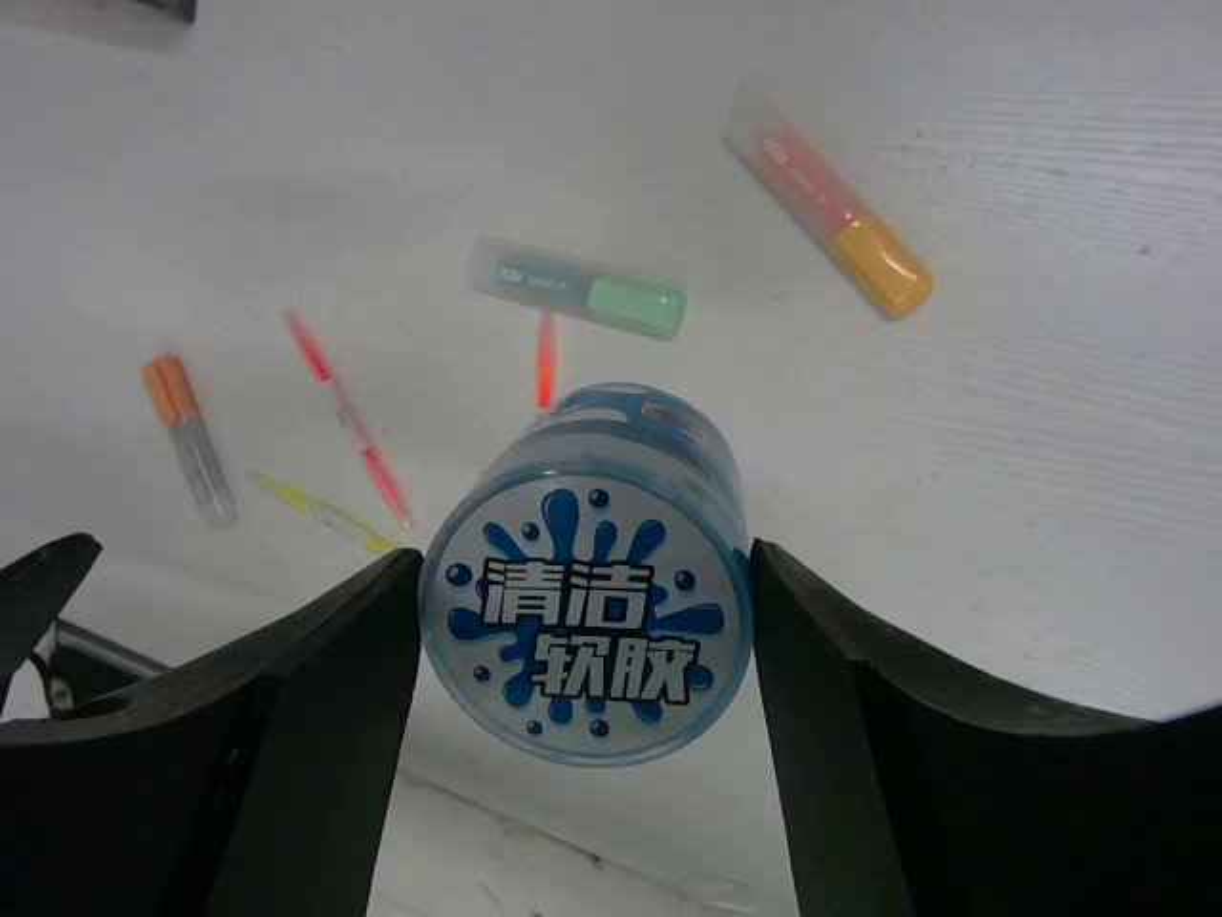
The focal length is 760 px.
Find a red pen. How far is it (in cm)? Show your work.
Position in the image: (344, 411)
Edges: (289, 310), (409, 525)
Size in pixels = sqrt((409 - 289)^2 + (525 - 310)^2) = 246 px
Real size: about 15.0 cm
Depth = focal length * real size / size in pixels = 760 * 15.0 / 246 = 46.3 cm
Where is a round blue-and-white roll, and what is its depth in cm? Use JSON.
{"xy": [583, 612], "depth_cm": 14.0}
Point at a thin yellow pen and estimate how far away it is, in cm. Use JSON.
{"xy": [316, 507], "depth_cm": 47.2}
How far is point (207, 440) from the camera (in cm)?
49.5
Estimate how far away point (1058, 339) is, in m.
0.317
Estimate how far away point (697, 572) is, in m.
0.135
